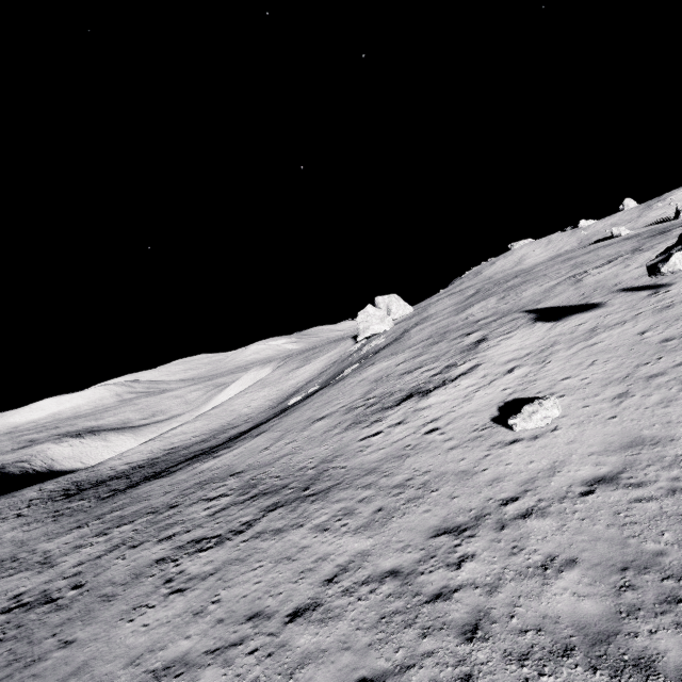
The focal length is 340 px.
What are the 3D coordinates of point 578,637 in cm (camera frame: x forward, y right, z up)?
(584, 406, -509)

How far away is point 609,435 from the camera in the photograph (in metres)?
10.3

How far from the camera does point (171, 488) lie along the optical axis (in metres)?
25.4

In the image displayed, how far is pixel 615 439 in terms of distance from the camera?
10016 millimetres

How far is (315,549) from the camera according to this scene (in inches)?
434

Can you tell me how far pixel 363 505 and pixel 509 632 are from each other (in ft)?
20.8

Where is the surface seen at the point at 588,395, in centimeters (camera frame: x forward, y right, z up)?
(1267, 921, -204)

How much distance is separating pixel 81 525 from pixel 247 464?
1386 centimetres

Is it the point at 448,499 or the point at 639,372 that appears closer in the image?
the point at 448,499

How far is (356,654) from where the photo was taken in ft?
23.2

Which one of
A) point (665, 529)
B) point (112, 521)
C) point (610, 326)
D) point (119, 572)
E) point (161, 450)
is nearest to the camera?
point (665, 529)

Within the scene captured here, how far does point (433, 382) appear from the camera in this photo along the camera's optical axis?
21203 millimetres

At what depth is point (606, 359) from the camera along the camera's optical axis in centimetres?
1448

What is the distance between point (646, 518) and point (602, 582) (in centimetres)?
198

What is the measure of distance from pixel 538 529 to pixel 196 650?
9.26 meters

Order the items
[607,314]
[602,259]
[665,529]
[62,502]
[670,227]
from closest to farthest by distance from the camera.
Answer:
[665,529]
[607,314]
[602,259]
[670,227]
[62,502]

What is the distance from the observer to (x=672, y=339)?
13.6 meters

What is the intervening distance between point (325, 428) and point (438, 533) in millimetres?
13248

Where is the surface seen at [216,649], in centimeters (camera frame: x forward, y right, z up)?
(866, -315, -783)

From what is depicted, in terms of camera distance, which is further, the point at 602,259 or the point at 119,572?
the point at 602,259

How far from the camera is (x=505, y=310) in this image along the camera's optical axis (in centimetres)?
3030

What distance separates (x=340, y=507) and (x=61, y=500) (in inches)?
1714

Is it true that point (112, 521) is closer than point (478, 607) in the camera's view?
No
